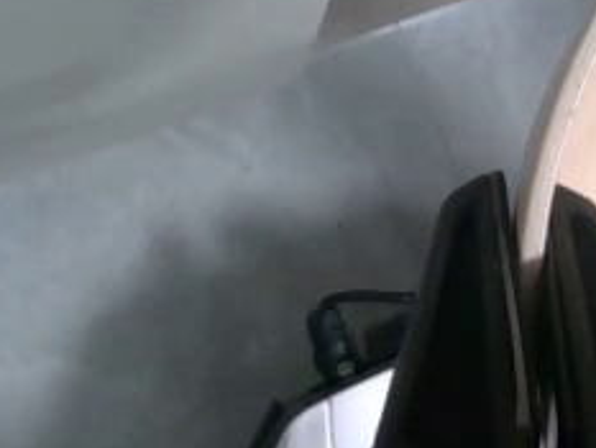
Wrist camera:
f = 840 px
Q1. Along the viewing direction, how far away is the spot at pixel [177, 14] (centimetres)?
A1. Estimated at 40 centimetres.

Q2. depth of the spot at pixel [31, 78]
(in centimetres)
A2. It's 41 centimetres away.

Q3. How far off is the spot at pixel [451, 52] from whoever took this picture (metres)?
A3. Looks like 0.74 metres.

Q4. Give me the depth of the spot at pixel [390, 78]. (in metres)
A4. That's 0.74 metres.

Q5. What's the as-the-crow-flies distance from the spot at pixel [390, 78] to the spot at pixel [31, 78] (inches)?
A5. It's about 15 inches.

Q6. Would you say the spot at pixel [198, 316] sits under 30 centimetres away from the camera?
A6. Nope.

